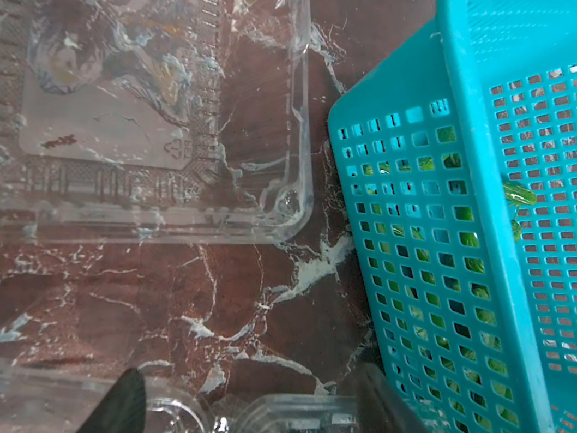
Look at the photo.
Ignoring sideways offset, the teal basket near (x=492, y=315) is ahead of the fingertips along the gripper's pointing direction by five centimetres.
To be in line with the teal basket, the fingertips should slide ten centimetres to the right.
